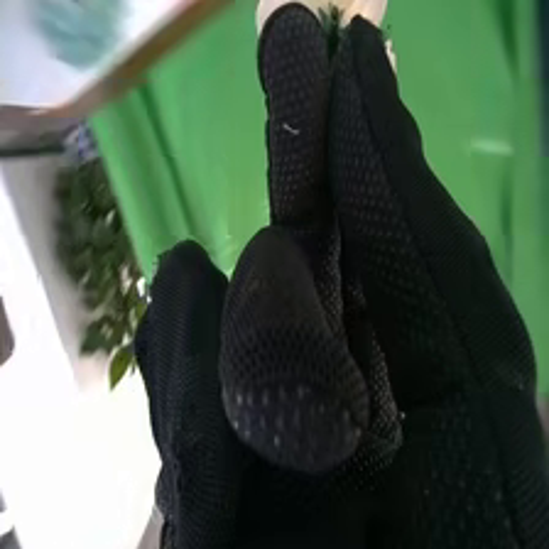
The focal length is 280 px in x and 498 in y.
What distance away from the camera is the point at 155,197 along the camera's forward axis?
4.006ft

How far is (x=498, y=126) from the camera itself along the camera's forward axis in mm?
1038

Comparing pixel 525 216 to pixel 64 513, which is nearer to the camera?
pixel 525 216

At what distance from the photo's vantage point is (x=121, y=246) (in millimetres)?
2553

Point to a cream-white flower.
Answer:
(368, 8)

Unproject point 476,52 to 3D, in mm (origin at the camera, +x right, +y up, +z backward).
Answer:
(728, 451, -1000)

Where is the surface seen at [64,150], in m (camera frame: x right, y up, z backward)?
(-1.923, 0.621, -2.486)

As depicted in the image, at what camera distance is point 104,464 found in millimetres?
2533

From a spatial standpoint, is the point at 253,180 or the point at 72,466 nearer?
the point at 253,180

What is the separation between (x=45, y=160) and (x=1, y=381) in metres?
1.112

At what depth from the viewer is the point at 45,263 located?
2291 mm

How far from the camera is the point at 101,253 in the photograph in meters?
2.479

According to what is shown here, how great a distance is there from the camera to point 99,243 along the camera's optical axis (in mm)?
2452

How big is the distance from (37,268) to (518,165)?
311.7 centimetres

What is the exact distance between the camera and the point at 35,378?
2.339m

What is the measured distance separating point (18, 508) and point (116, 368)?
1.084 m

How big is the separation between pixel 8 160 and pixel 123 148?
1760 millimetres
